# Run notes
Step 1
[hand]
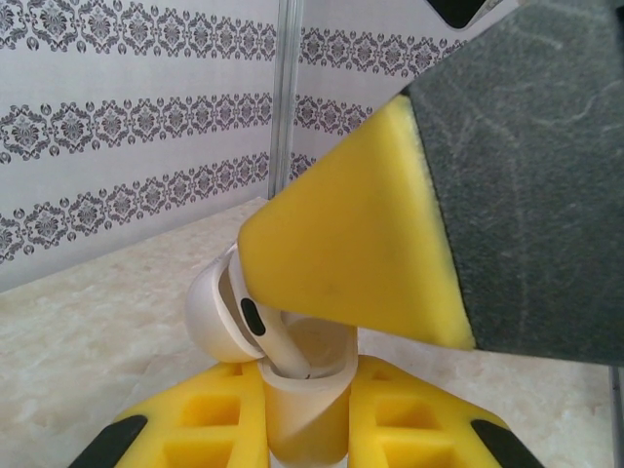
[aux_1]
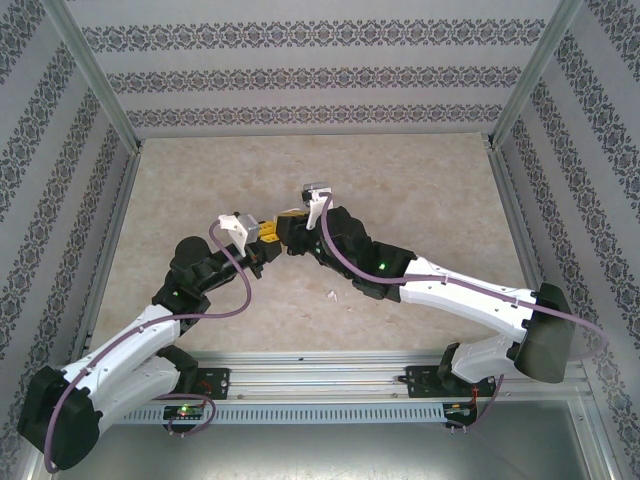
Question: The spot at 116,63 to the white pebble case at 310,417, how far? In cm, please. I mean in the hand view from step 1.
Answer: 63.4 centimeters

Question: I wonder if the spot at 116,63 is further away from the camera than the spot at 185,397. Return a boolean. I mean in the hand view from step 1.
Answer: True

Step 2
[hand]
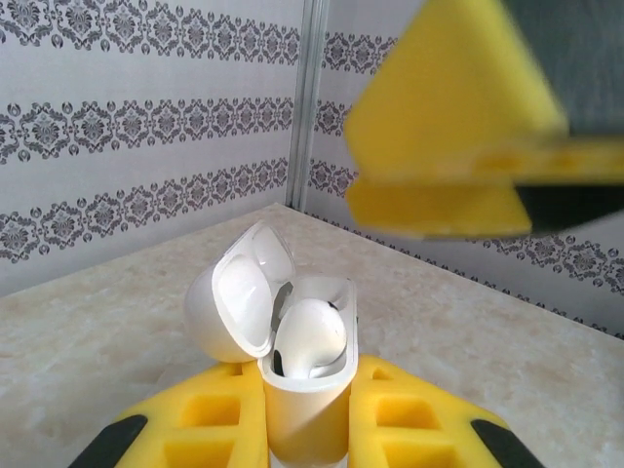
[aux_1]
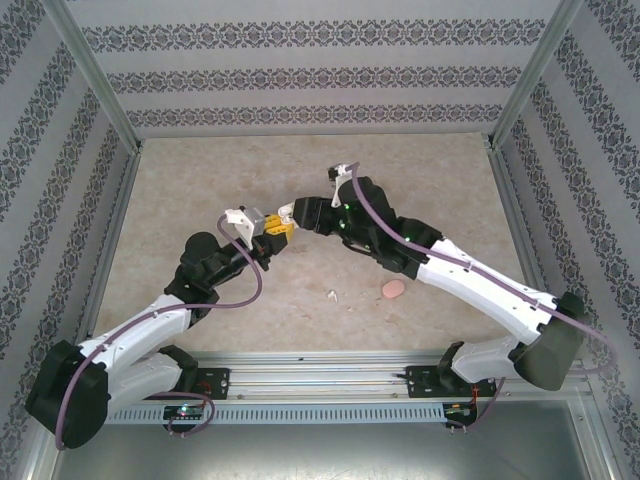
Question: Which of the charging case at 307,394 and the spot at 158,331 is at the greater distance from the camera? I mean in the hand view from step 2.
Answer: The spot at 158,331

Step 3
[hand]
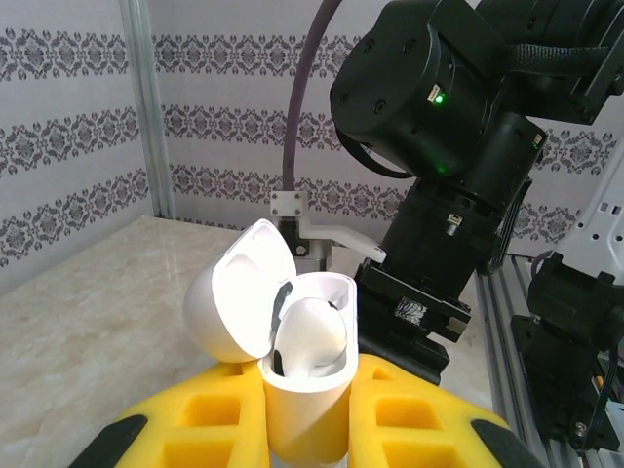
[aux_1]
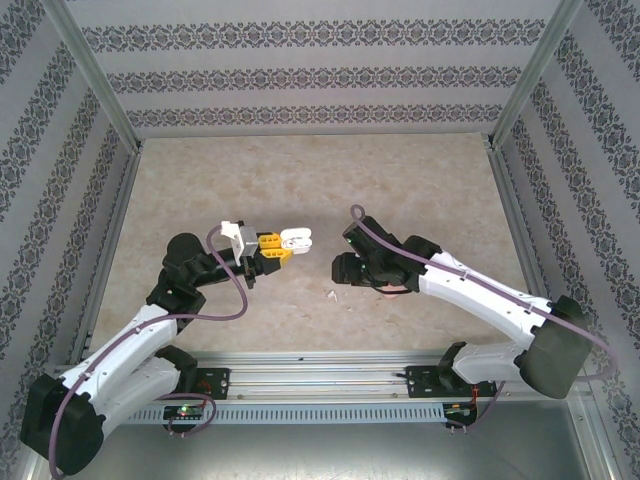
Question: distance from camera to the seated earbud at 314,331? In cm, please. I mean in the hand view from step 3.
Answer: 7.8 centimeters

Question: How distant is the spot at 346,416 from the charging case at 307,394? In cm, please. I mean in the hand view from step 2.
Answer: 1.1 centimeters

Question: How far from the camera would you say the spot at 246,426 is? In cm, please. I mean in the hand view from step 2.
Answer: 6.1 centimeters

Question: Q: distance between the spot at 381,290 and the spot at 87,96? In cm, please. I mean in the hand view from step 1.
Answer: 62.3 centimeters

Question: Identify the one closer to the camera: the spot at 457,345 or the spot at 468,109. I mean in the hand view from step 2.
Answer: The spot at 468,109

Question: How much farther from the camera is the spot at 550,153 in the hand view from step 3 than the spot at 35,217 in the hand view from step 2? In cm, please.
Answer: 13.1 centimeters

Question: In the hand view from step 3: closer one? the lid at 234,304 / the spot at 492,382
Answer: The lid at 234,304

